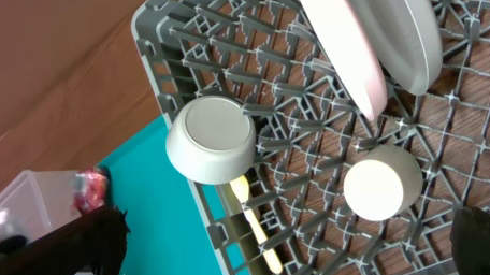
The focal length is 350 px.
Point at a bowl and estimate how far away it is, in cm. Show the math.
Pixel: (211, 136)
Edge pixels: (167, 140), (255, 140)
Apparent size = 255 - 167 = 88 px
Real size ≈ 10.8 cm
Distance from the camera = focal length × real size / apparent size = 350 × 10.8 / 88 = 43.0 cm
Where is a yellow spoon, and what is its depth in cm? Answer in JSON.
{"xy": [240, 184], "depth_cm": 47.2}
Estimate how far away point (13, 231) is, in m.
0.756
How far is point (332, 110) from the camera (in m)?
0.462
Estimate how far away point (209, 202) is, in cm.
46.7
